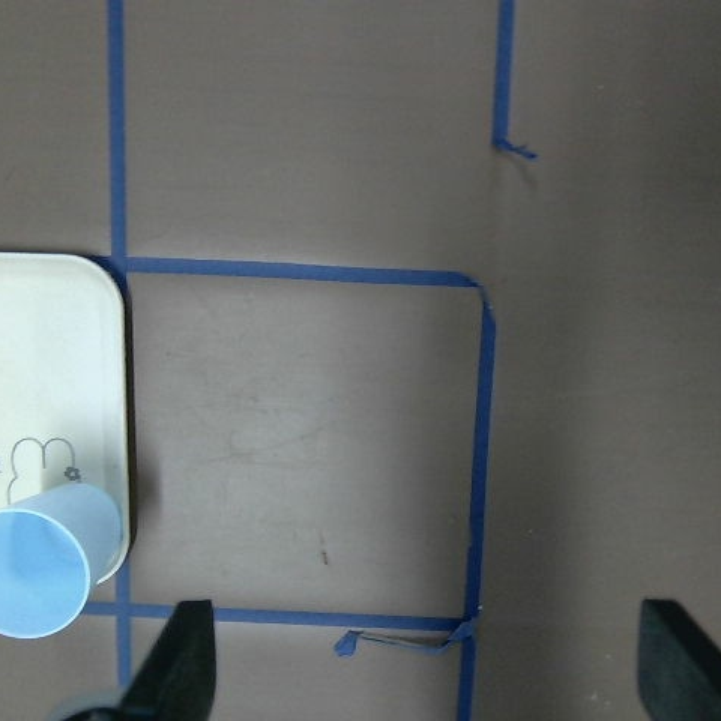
The gap from the gripper tips to the cup near (30, 564) is around 14.8 inches.
